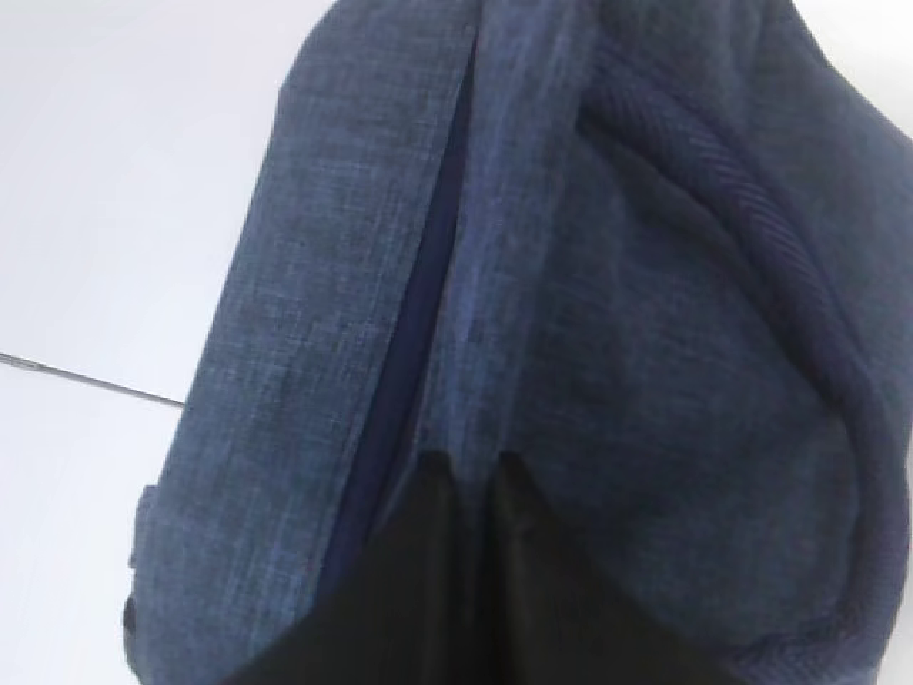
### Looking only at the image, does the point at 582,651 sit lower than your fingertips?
Yes.

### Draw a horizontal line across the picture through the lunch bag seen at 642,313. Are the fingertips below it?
Yes.

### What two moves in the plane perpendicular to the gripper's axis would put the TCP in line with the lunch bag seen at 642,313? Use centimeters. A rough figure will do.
Shift 3 centimeters to the right and 3 centimeters up.

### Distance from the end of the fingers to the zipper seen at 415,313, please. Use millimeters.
My estimate: 38 millimeters.

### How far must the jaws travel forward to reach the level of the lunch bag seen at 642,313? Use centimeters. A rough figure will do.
That'd be 2 centimeters.

